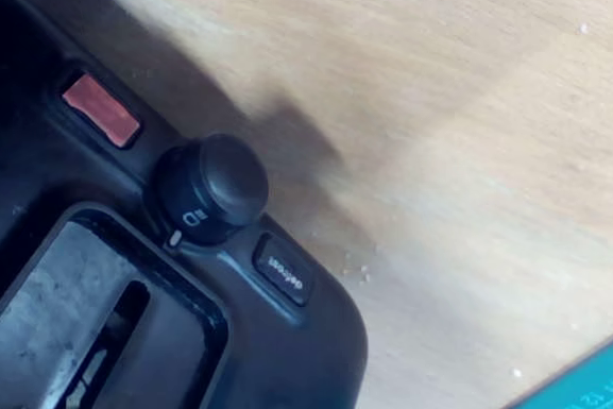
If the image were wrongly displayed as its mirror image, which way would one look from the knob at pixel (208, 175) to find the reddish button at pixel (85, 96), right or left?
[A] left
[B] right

B

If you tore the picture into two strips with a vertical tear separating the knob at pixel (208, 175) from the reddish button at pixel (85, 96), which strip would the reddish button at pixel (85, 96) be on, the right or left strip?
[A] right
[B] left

B

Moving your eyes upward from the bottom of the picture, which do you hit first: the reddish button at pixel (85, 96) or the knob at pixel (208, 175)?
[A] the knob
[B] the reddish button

A

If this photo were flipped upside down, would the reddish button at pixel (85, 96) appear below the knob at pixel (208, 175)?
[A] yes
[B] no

A

